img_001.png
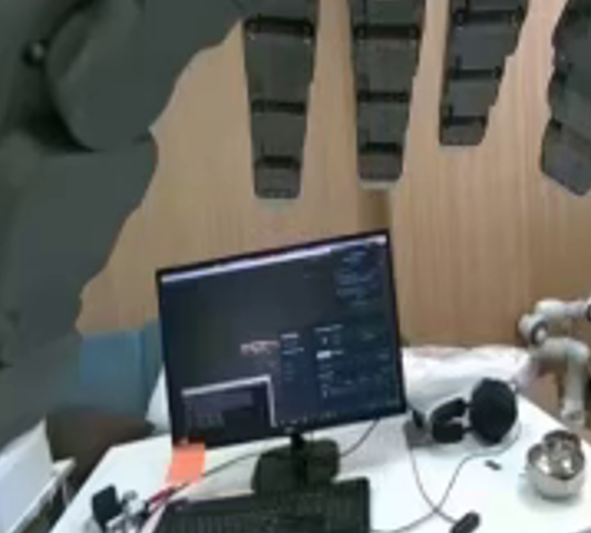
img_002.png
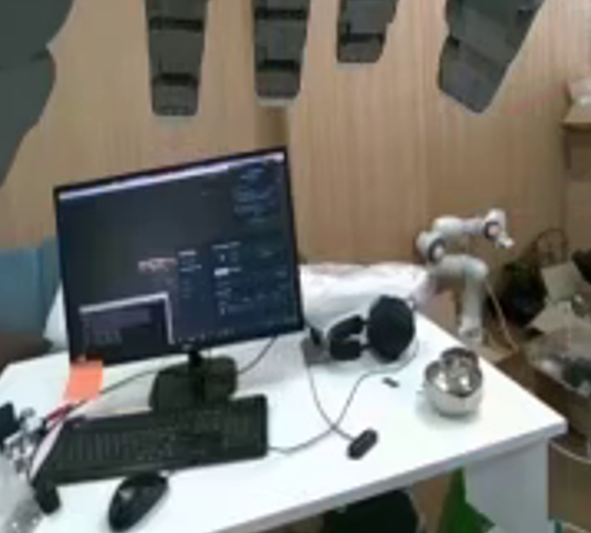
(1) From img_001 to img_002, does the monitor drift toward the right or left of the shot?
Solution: left
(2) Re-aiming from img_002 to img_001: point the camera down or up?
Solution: up
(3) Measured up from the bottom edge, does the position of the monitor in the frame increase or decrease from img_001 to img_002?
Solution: increase
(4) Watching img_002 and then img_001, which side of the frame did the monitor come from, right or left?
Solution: left
